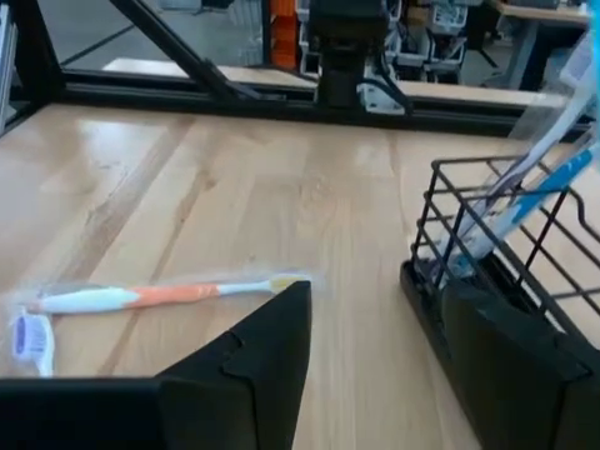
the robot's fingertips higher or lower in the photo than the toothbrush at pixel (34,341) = Higher.
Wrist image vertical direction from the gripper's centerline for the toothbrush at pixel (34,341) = Down.
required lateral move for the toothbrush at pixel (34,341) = Left.
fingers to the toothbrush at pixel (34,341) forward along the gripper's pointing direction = 9.1 cm.
